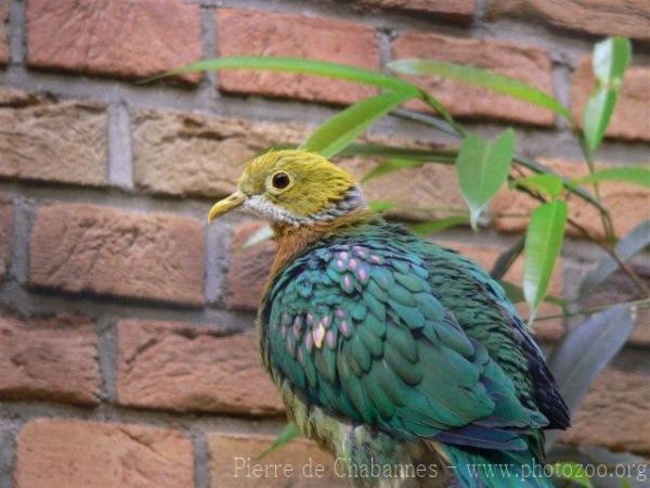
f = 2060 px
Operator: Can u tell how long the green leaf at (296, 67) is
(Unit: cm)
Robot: Approximately 10.5 cm.
